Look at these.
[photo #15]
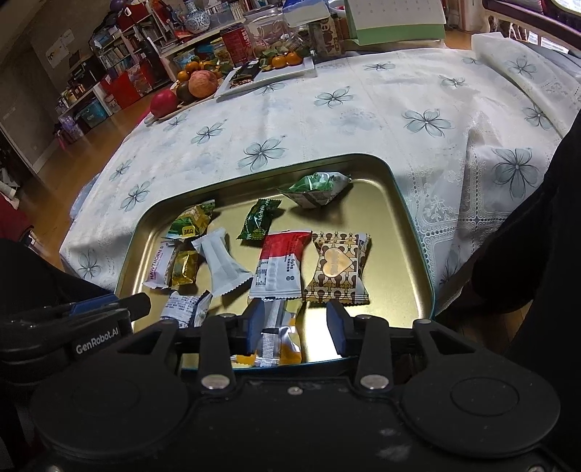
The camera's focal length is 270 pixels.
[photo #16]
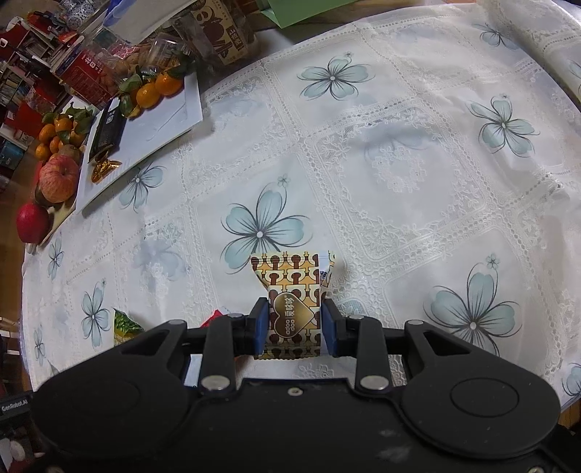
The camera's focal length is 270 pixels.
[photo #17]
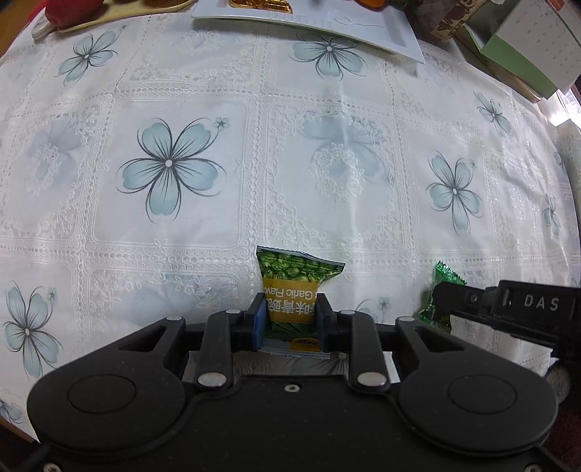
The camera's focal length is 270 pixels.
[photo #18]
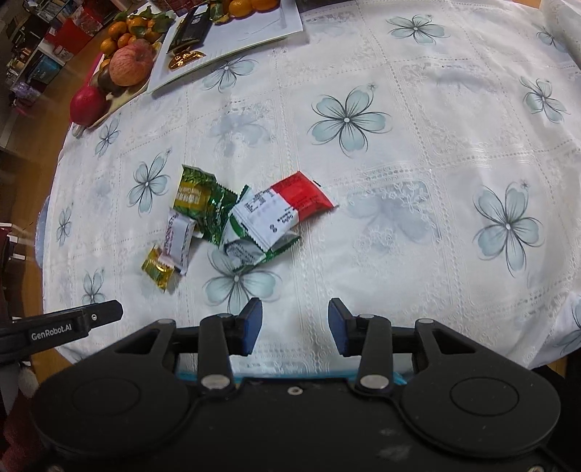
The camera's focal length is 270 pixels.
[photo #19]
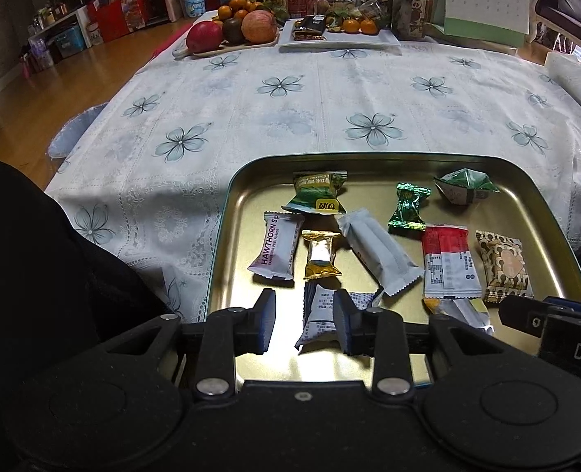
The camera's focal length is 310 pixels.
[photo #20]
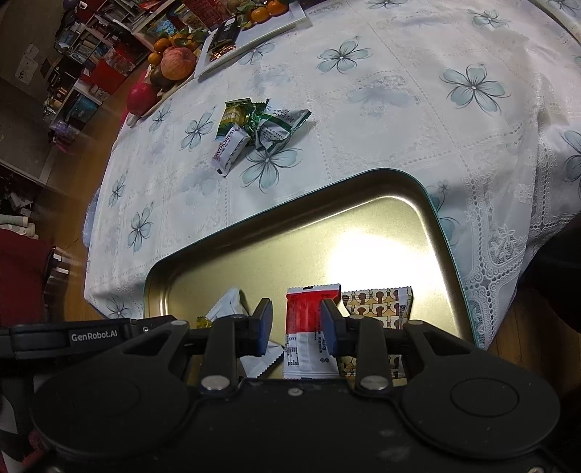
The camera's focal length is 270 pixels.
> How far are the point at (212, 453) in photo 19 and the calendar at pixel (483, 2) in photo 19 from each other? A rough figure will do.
830 millimetres
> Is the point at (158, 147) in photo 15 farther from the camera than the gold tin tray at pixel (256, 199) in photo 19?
Yes
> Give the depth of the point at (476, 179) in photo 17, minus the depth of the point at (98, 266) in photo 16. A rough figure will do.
-39 millimetres
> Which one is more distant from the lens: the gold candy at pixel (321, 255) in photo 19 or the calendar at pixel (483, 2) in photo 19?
The calendar
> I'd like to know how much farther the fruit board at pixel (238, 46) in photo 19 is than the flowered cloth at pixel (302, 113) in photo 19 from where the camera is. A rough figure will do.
179 millimetres
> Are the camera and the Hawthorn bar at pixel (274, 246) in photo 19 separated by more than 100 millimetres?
Yes
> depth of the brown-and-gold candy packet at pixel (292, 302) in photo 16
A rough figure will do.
142 millimetres
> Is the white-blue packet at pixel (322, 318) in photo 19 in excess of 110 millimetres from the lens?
Yes
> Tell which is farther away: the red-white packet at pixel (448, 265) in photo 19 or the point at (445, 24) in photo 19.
The point at (445, 24) in photo 19
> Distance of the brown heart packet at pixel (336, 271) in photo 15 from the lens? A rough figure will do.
215 millimetres
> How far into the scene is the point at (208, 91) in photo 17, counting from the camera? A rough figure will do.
190 millimetres
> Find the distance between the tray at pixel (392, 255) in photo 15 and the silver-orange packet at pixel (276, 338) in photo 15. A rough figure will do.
123 millimetres
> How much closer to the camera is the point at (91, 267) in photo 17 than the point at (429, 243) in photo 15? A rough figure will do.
90 millimetres
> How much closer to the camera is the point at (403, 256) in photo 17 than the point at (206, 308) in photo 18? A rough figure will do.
47 millimetres
